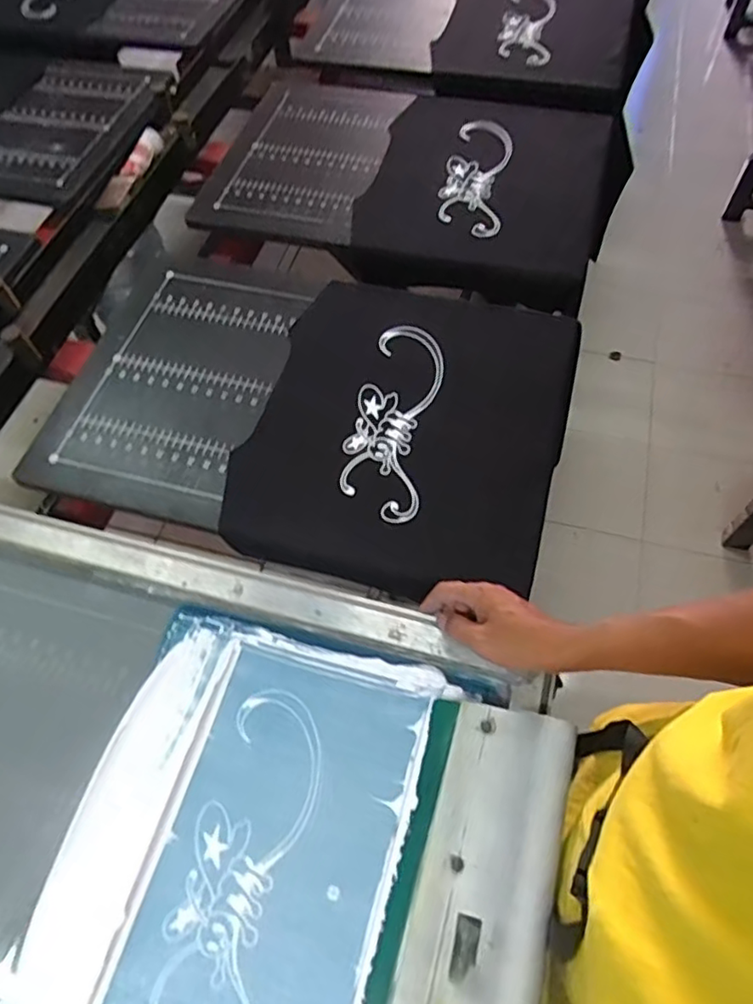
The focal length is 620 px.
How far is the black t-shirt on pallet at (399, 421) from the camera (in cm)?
74.6
